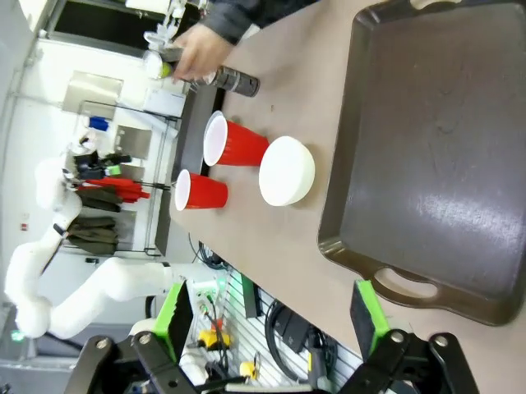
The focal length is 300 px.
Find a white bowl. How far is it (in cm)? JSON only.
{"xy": [288, 168], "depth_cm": 45.1}
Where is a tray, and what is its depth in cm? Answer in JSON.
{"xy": [426, 201], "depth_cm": 30.7}
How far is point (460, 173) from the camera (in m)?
0.272
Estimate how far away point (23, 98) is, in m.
2.569
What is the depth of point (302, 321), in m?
0.639
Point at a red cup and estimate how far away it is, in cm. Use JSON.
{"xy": [231, 144], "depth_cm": 52.6}
